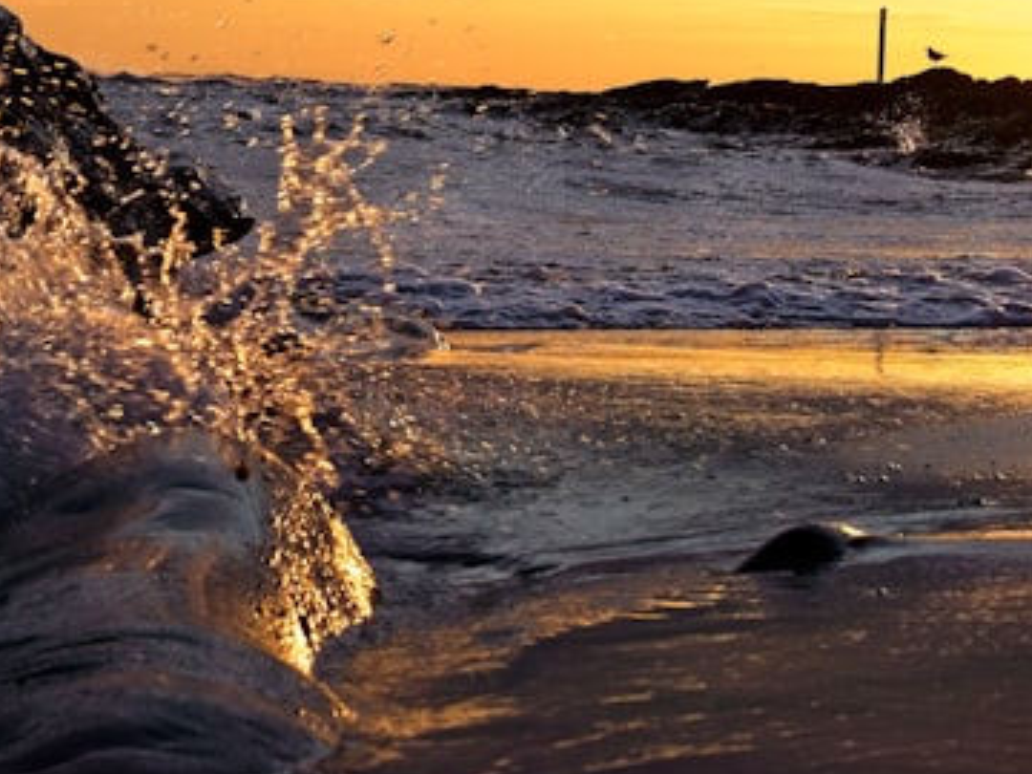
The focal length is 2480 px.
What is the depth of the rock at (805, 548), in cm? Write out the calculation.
Edge pixels: (736, 574), (875, 537)
Actual size: about 24.3 cm
Apparent size = sqrt((875 - 736)^2 + (574 - 537)^2) = 144 px
Distance = focal length * actual size / apparent size = 2480 * 24.3 / 144 = 418.5 cm
